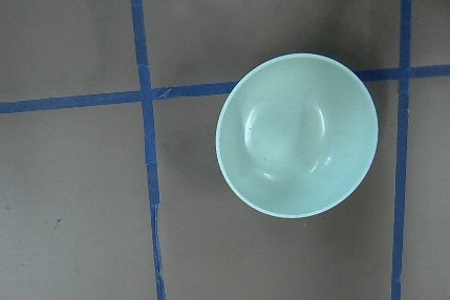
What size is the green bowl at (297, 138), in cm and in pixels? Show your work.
Real size ≈ 13.5 cm
Opposite edges: (296, 55), (296, 217)
Apparent size = 217 − 55 = 162 px
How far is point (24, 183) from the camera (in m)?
0.463
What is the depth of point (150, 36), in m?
0.436
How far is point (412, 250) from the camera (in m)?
0.492
